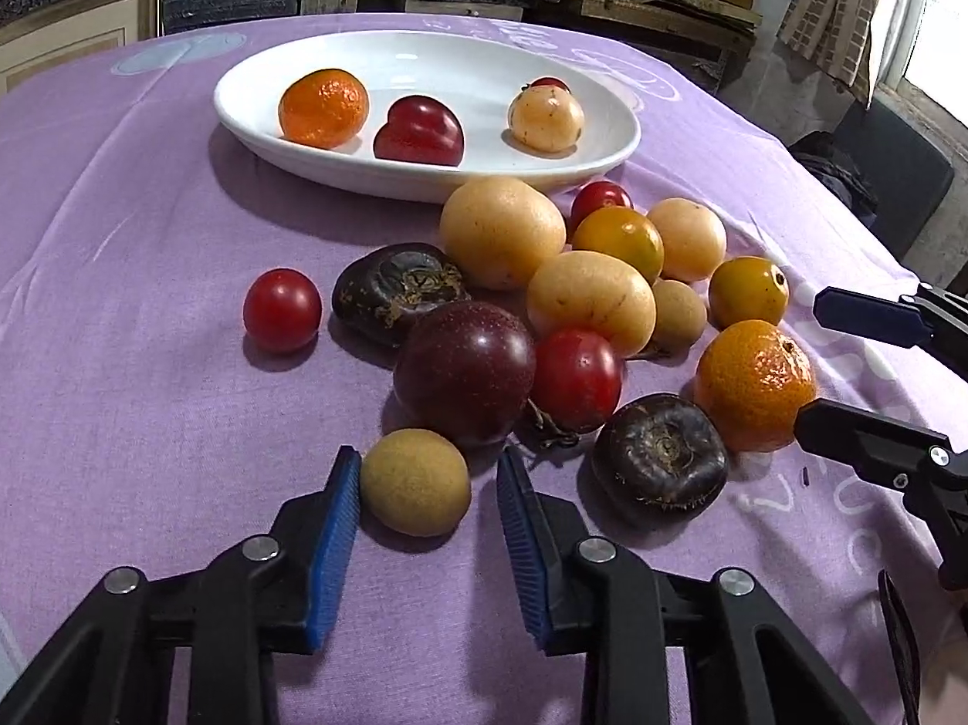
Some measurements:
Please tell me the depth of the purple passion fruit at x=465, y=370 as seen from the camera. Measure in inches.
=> Estimated at 5 inches.
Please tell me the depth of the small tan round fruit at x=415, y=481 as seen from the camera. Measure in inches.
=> Estimated at 4 inches.
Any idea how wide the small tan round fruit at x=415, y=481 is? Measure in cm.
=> Close to 3 centimeters.
